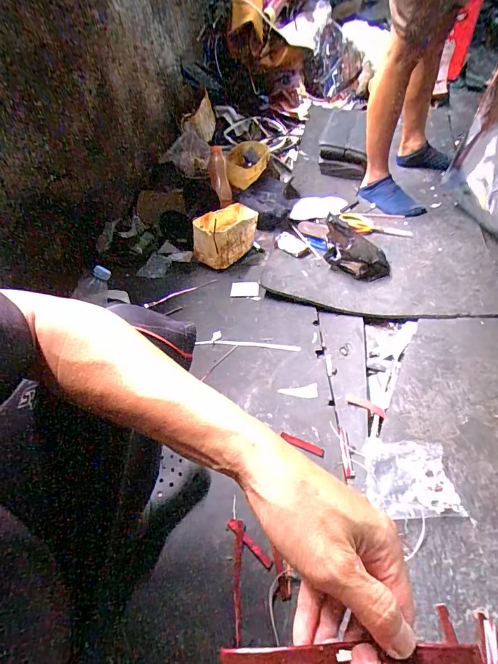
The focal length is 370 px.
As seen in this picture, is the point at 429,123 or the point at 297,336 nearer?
the point at 297,336

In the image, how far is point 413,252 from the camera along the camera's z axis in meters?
1.08

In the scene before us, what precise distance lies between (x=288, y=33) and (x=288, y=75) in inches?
9.72

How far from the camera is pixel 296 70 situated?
191.3 centimetres

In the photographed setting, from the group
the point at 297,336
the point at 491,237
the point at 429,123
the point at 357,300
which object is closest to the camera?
the point at 297,336

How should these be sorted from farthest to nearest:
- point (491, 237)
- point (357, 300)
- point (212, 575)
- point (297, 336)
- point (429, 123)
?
point (429, 123)
point (491, 237)
point (357, 300)
point (297, 336)
point (212, 575)

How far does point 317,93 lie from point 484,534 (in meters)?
1.85

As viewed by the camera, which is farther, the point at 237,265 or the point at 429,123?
the point at 429,123

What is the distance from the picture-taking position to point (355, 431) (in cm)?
68.1

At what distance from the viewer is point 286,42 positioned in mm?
1713

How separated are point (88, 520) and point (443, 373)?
0.67 metres

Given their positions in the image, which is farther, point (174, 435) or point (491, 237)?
point (491, 237)

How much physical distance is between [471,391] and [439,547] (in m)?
0.30

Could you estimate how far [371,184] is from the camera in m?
1.27

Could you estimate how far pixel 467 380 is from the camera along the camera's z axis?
72.4 centimetres

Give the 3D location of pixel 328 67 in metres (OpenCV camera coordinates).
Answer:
(0.363, -1.205, 1.688)

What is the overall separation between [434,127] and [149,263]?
1.30 metres

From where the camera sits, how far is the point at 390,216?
48.67 inches

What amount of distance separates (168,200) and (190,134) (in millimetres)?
268

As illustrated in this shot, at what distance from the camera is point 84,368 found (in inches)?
10.93

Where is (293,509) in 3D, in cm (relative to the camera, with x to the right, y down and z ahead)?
(2.5, 10.1, 21.2)

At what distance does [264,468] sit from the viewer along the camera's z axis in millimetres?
225

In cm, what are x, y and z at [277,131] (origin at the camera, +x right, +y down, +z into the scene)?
(11.5, -81.6, 150.9)
